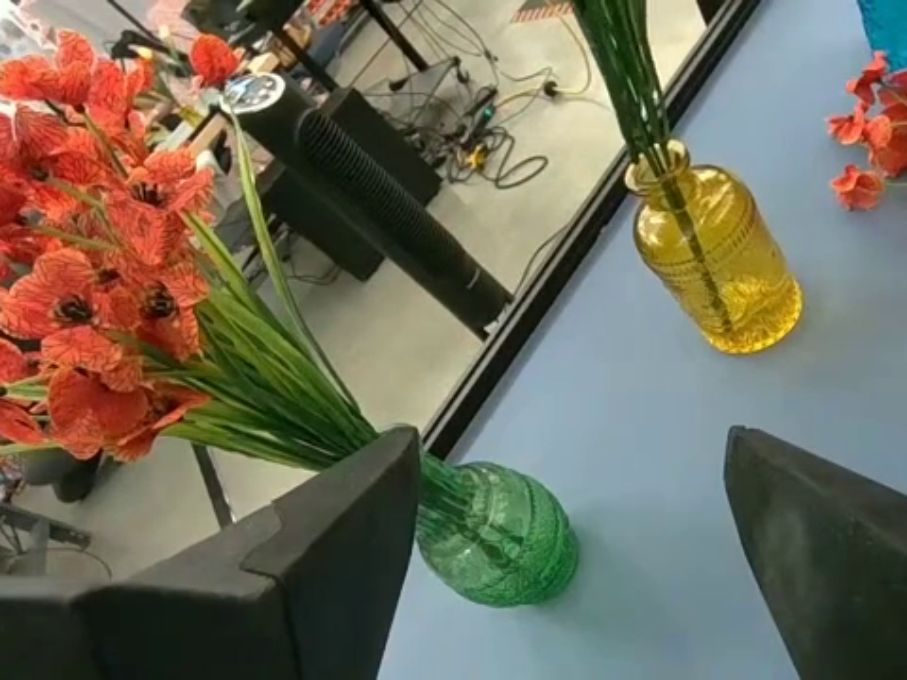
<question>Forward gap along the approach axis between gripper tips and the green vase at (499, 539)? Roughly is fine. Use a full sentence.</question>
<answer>Moving straight along its axis, the tool tip reaches the level of the green vase at (499, 539) after 16 centimetres.</answer>
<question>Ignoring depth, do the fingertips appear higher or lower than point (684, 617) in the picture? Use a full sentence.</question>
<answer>In the picture, the fingertips appear higher than point (684, 617).</answer>
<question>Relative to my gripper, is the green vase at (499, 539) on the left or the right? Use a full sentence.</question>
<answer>To bring the tool in line with the green vase at (499, 539), nudge it left.</answer>
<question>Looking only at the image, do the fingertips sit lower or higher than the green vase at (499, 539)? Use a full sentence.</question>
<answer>In the image, the fingertips appear higher than the green vase at (499, 539).</answer>
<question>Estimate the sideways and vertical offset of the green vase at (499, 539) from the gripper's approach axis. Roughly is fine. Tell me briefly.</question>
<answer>It's 2 centimetres to the left and 14 centimetres down.</answer>
